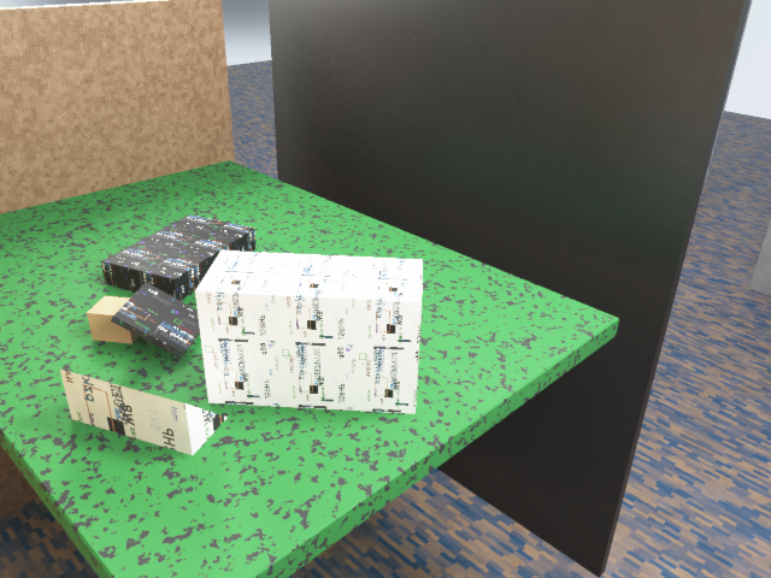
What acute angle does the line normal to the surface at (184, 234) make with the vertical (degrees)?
0 deg
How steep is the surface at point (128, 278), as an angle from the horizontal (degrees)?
90 deg
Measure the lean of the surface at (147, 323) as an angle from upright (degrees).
62 deg
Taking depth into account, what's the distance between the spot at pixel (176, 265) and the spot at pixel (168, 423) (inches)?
13 inches
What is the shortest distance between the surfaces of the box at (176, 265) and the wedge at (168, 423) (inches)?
7 inches
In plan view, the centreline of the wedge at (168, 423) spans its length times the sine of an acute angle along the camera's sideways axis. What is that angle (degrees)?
70 deg
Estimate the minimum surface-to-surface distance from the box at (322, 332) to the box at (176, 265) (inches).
6 inches
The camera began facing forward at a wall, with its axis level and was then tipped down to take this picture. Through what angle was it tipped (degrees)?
28 deg
